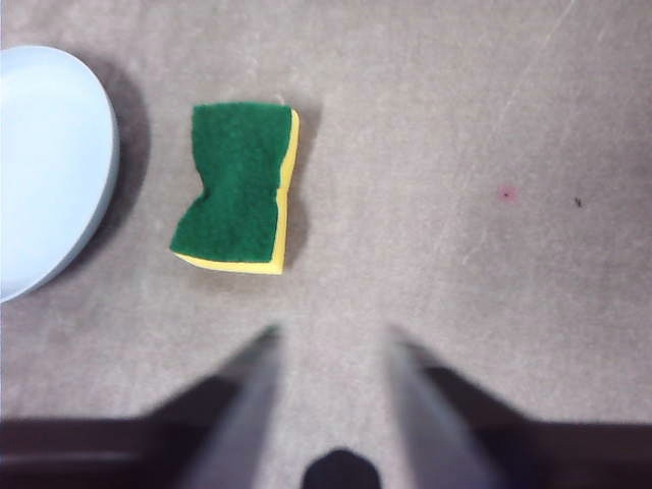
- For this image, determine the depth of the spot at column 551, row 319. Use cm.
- The camera is 24.8cm from the spot at column 551, row 319.
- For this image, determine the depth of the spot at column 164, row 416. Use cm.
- The camera is 7.9cm from the spot at column 164, row 416.
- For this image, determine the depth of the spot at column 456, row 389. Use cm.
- The camera is 9.1cm from the spot at column 456, row 389.
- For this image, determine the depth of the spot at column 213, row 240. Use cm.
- The camera is 26.9cm from the spot at column 213, row 240.
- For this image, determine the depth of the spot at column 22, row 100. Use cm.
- The camera is 36.8cm from the spot at column 22, row 100.
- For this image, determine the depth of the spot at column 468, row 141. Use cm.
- The camera is 27.9cm from the spot at column 468, row 141.
